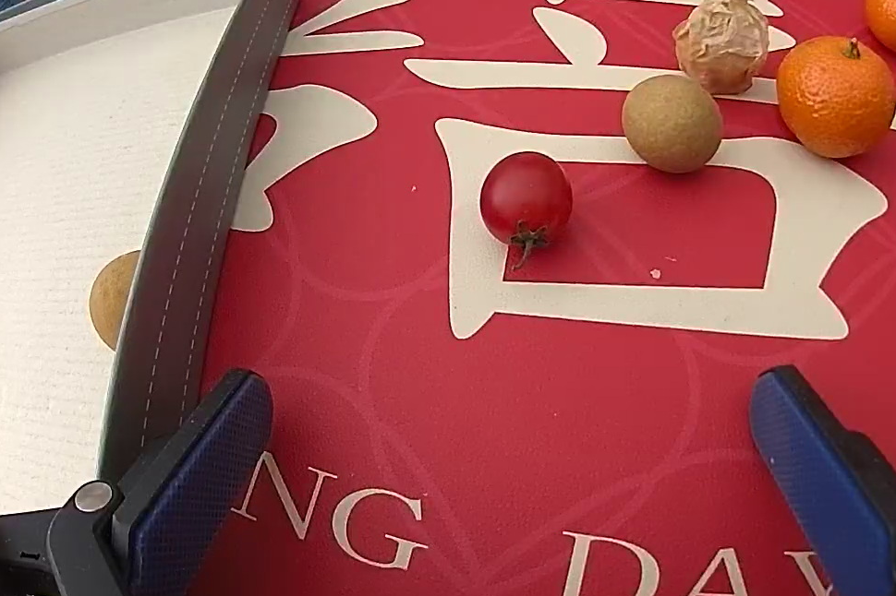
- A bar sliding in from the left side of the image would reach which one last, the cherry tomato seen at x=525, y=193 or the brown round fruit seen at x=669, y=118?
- The brown round fruit.
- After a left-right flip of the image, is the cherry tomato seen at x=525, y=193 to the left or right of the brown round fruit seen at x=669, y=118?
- Right.
